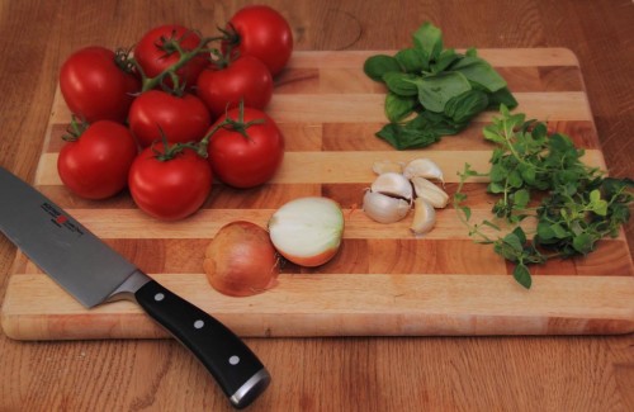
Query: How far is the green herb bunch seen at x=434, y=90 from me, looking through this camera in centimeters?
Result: 108.6 centimeters
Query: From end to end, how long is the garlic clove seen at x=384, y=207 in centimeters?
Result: 3.8 centimeters
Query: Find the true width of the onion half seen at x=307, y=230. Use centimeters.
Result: 6.0 centimeters
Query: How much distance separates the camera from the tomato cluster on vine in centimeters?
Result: 101.9 centimeters
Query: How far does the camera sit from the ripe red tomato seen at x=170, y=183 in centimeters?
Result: 97.9 centimeters
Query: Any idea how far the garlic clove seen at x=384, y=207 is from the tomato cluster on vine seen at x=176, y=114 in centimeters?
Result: 19.3 centimeters
